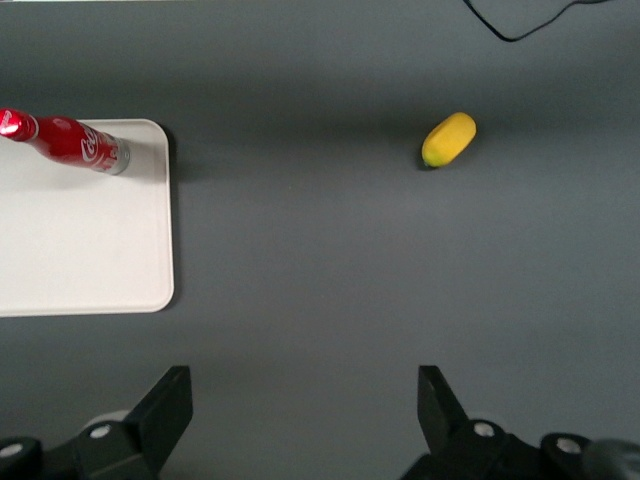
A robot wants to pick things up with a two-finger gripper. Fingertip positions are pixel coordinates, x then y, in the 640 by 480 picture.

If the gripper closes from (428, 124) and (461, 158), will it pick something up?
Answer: Yes

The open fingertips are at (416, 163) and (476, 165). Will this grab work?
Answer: No

